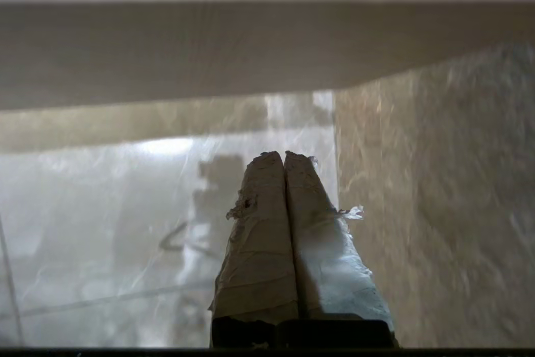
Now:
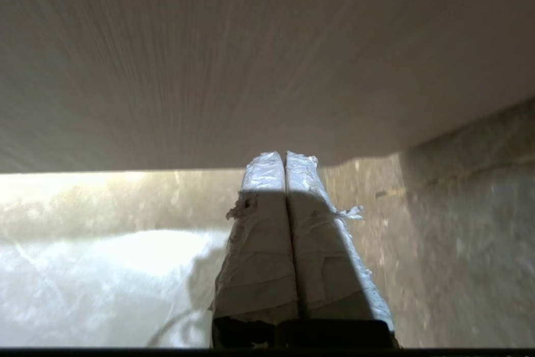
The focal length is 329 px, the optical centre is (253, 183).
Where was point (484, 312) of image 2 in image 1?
[462, 135]
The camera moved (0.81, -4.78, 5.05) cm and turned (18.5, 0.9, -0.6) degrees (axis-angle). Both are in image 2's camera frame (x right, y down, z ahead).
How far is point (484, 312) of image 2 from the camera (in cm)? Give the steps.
Match in image 1: (462, 135)
Lens distortion: small
With the camera's turn undone = (462, 135) rotated by (-18.5, -0.9, 0.6) degrees = (456, 244)
Parallax in y = 244 - 312 = -68 px
Pixels from centre = 244 - 183 = 61 px
Depth = (focal length * move down - pixels from centre * move ahead) / parallax = (329 * (-4.78) - 61 * 5.05) / (-68) = (-1572.62 - 308.05) / (-68) = -1880.67 / (-68) = 27.7 cm
